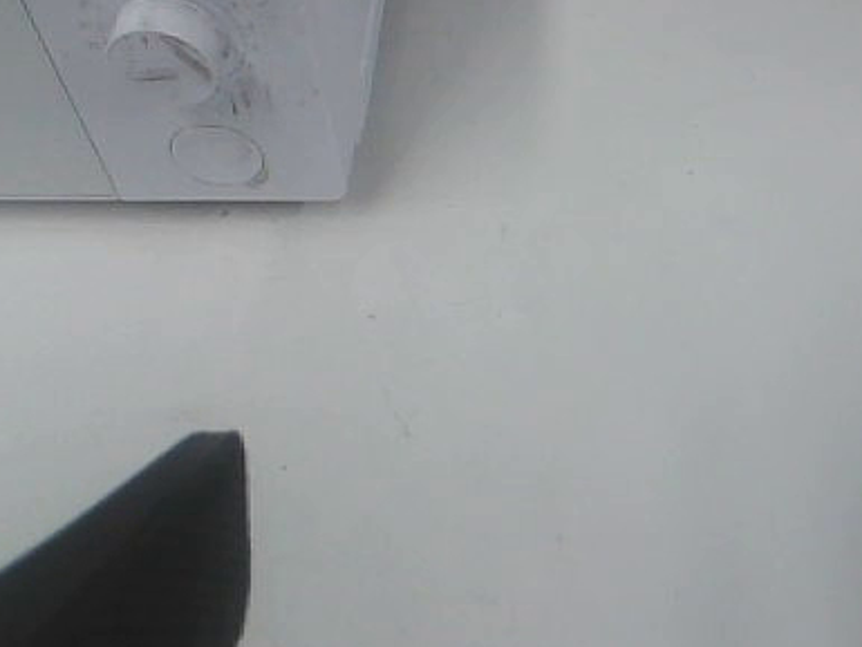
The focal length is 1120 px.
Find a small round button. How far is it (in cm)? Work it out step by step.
Pixel: (211, 153)
Opposite edges: (173, 155), (263, 155)
Size in pixels = 263 - 173 = 90 px
Actual size ≈ 3.5 cm
Depth = focal length · actual size / size in pixels = 1120 · 3.5 / 90 = 43.6 cm
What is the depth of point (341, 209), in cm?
47.9
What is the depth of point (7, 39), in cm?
38.9
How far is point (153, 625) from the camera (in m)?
0.094
